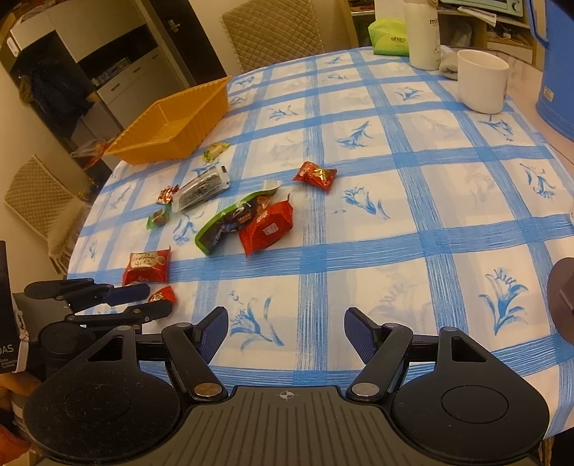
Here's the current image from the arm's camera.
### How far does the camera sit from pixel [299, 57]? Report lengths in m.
The range from the camera to pixel [299, 57] is 1.033 meters.

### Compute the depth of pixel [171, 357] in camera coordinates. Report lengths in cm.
Pixel [171, 357] lies at roughly 7.1 centimeters from the camera.

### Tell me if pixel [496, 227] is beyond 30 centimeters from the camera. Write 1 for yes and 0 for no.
0

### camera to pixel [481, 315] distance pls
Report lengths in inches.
In this image, the depth of pixel [481, 315] is roughly 6.6 inches.

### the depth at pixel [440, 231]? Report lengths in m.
Looking through the camera, pixel [440, 231] is about 0.218 meters away.

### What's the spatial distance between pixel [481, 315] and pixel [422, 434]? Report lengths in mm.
The distance from pixel [481, 315] to pixel [422, 434] is 181 millimeters.

